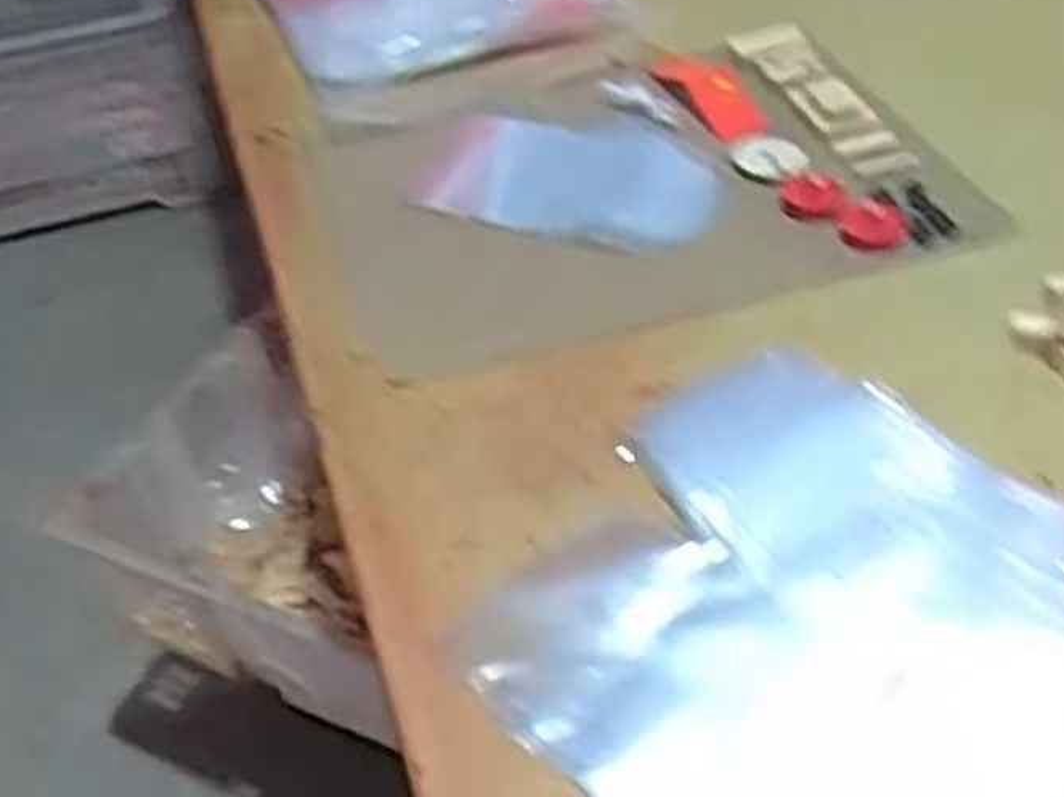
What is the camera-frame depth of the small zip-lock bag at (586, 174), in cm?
56.8
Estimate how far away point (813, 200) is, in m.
0.535
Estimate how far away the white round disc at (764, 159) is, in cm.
57.6
